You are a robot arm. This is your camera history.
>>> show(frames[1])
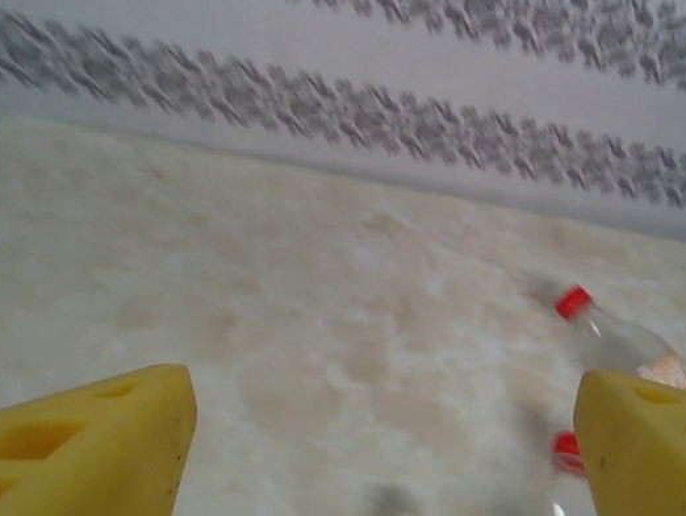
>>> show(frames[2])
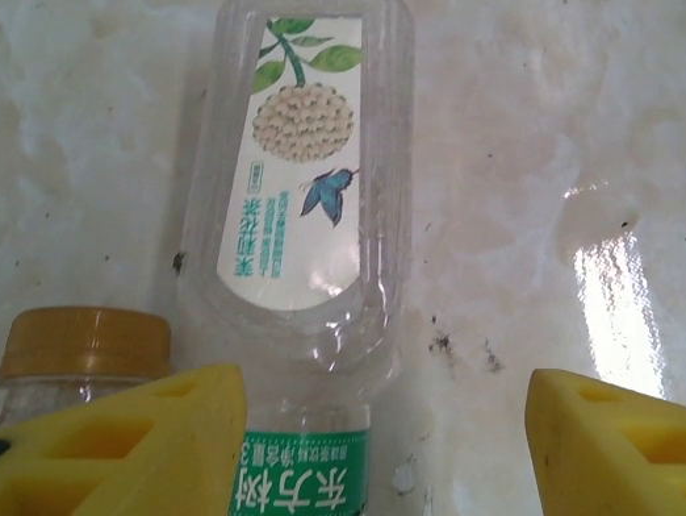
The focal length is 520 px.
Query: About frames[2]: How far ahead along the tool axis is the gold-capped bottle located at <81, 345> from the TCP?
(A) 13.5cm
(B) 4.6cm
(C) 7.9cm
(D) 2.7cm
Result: D
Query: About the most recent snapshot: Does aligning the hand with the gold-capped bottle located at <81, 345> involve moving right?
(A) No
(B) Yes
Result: A
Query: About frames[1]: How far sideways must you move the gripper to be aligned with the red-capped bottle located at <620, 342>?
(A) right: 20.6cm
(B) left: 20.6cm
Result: A
